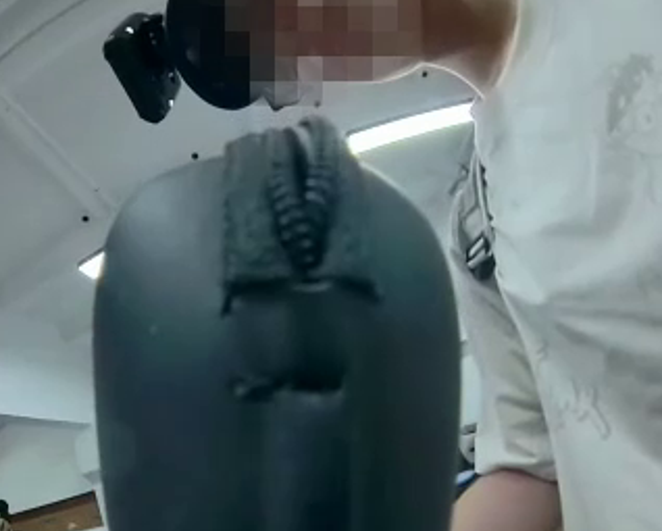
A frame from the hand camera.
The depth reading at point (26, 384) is 1.8 meters.
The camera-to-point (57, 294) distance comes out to 2.4 meters.
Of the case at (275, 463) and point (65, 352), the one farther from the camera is point (65, 352).
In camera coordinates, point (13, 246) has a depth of 1.9 meters.
